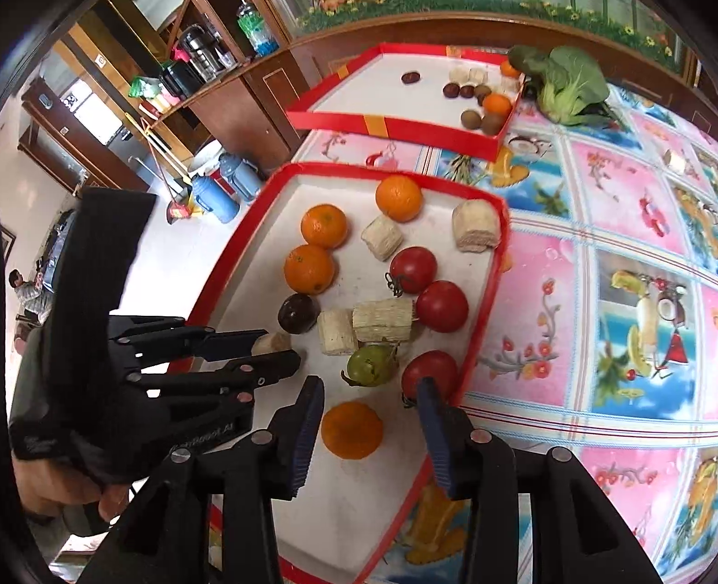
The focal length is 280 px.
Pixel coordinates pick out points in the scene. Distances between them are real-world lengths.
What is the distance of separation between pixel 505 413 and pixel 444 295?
8.5 centimetres

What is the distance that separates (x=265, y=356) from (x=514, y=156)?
278 mm

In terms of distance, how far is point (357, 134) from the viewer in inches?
11.47

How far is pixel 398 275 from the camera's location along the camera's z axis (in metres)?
0.174

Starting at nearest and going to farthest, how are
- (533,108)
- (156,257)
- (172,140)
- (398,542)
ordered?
(398,542) < (533,108) < (172,140) < (156,257)

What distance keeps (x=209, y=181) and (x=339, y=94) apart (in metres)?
1.319

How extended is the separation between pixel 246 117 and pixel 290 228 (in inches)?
50.76

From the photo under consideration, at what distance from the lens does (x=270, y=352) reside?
0.174 meters

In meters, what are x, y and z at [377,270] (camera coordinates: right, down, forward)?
(0.014, -0.016, 0.206)

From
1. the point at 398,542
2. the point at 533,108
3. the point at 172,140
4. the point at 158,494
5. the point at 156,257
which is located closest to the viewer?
the point at 158,494

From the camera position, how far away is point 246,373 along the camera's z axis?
0.134m

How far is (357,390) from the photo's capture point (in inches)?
6.91

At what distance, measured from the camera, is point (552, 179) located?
201 mm

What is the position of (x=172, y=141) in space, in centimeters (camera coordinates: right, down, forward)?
(-123.8, -101.9, 137.8)

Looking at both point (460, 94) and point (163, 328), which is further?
point (460, 94)

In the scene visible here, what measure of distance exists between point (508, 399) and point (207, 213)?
2006 mm

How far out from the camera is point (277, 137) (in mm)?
1248

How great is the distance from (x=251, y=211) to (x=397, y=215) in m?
0.128

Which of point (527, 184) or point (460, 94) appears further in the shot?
point (460, 94)

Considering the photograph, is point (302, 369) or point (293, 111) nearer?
point (302, 369)

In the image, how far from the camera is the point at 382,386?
0.565 feet

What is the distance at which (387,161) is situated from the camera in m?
0.264

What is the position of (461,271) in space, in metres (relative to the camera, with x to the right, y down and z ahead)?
(0.073, -0.015, 0.190)
